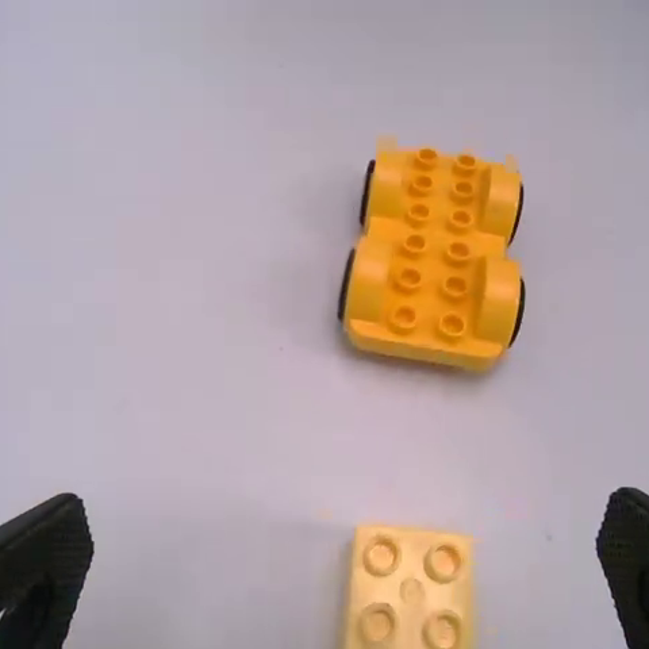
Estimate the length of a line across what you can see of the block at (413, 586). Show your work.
Real size: about 3.3 cm
Edges: (346, 586), (473, 586)
Size in pixels = 473 - 346 = 127 px
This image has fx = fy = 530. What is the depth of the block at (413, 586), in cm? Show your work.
Depth = focal length * real size / size in pixels = 530 * 3.3 / 127 = 13.8 cm
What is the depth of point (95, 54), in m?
0.285
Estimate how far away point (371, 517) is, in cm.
16.4
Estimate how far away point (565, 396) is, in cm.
18.8
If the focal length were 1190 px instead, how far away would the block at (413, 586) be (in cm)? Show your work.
Depth = focal length * real size / size in pixels = 1190 * 3.3 / 127 = 30.9 cm
